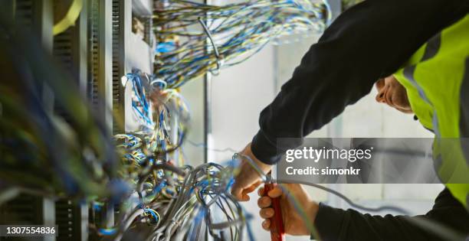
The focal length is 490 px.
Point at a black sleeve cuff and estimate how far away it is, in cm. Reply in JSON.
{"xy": [264, 149], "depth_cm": 129.3}
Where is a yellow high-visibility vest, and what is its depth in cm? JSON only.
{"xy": [443, 102], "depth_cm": 121.0}
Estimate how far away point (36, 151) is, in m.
0.919
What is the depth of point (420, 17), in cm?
114.6
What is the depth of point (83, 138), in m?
0.962
